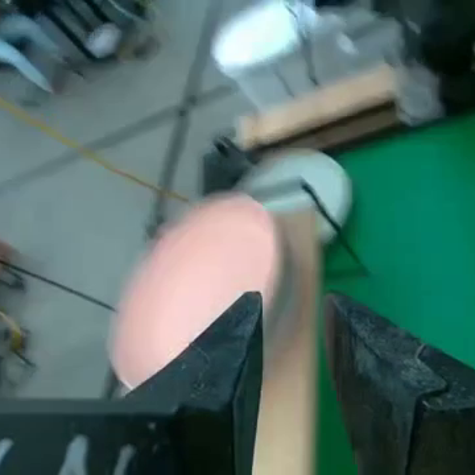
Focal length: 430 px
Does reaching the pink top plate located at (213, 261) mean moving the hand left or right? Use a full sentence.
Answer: For alignment with the pink top plate located at (213, 261), the direction of travel is left.
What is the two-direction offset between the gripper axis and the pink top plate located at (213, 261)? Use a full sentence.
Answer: To center the pink top plate located at (213, 261) on the tool axis, the gripper moves 4.9 cm left and 9.3 cm down.
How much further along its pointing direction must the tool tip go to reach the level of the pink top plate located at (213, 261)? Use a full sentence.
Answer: Measured along the approach axis, the fingertips are short of the pink top plate located at (213, 261) by 25.8 cm.
